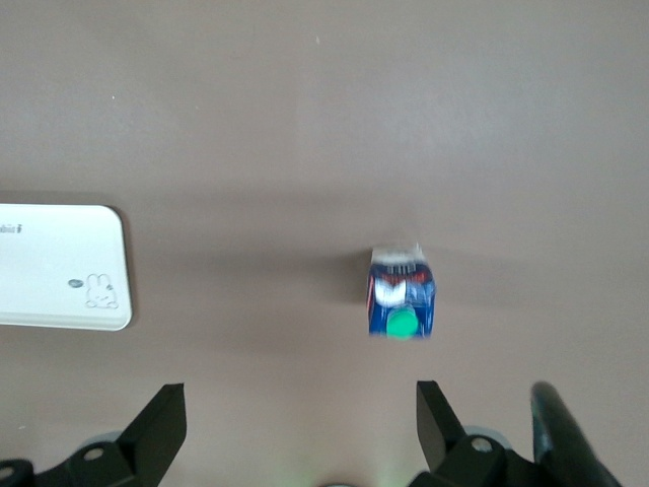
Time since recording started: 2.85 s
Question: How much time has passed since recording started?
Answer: 2.85 s have passed since recording started.

Question: If you measured straight from the point at (328, 161) to the carton near (403, 295) with a ruler, what would you get, in centimeters? Round it. Say it as you would aloud.
Answer: twenty-six centimetres

Question: Who is nearer to the camera, the carton near (403, 295) or the point at (309, 94)?
Answer: the carton near (403, 295)

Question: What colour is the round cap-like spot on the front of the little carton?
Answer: It is green.

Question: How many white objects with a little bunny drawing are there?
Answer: Just one.

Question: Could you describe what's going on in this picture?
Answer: A small, mostly blue carton-like item sits on a plain, slightly shiny surface, with a white rounded object partly in view at the left. Dark gripper parts reach in from the bottom edge of the picture.

